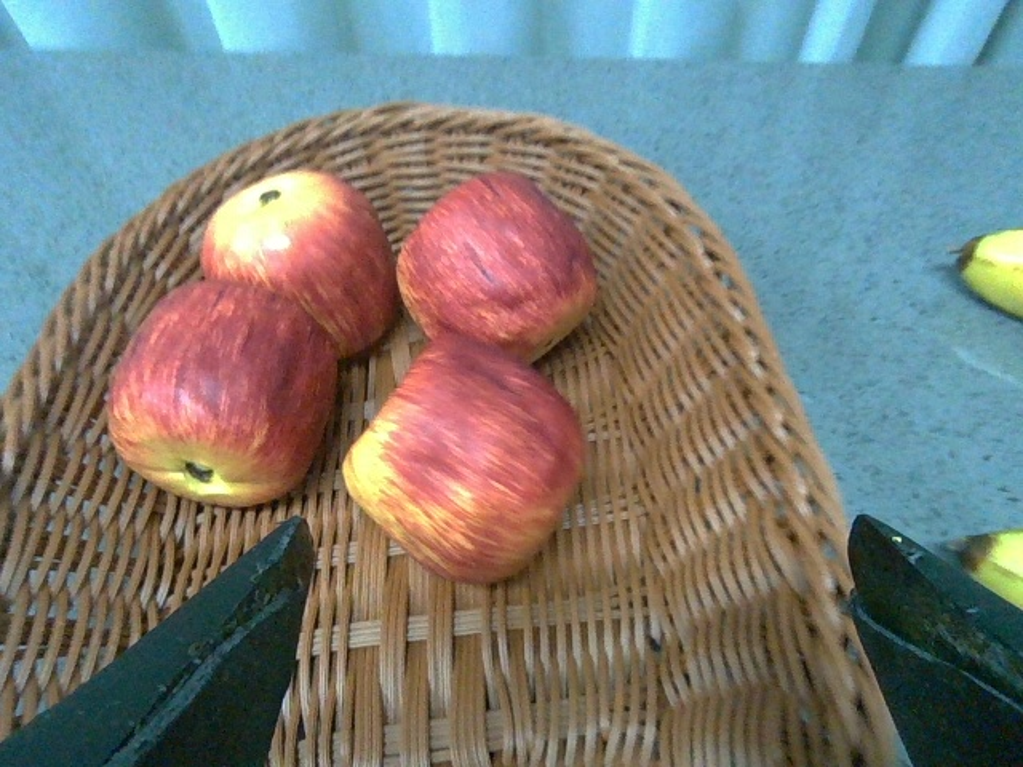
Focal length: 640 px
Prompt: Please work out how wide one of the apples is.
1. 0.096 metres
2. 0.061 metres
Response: 2

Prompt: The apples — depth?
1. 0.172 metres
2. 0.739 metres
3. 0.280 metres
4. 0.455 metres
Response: 1

